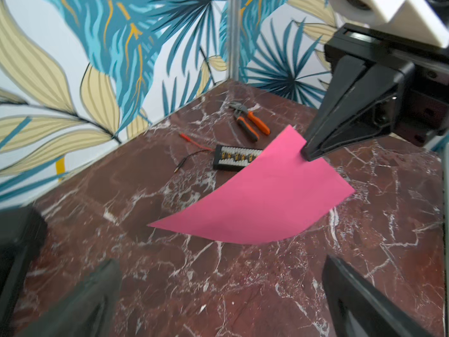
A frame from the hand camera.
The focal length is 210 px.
Left or right: which way must the jaws travel to line up with the square paper at x=253, y=199? Answer in a sentence. -> The square paper at x=253, y=199 is positioned to the gripper's right.
Give the along-axis distance from the fingertip plane to the square paper at x=253, y=199. Answer in a sentence. -> The axial distance from the jaws to the square paper at x=253, y=199 is 10.3cm.
